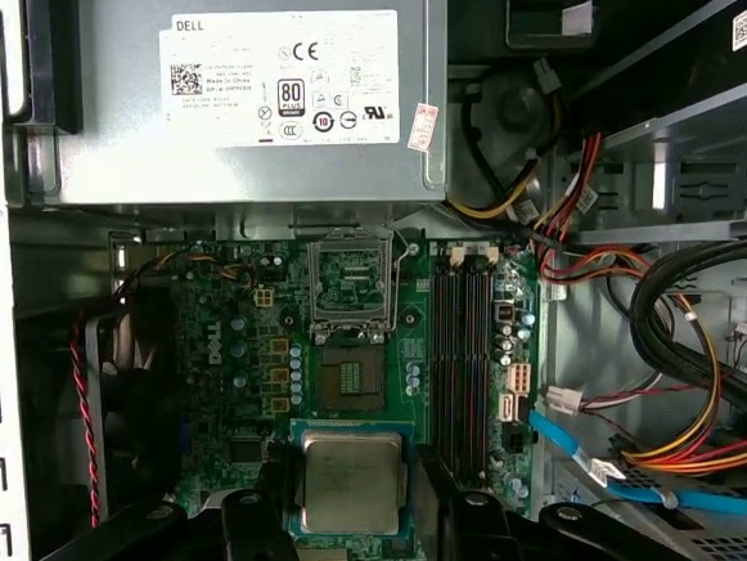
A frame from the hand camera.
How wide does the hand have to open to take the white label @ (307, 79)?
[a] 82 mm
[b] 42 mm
[b]
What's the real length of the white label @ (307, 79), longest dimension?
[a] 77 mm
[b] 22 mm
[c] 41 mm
[a]
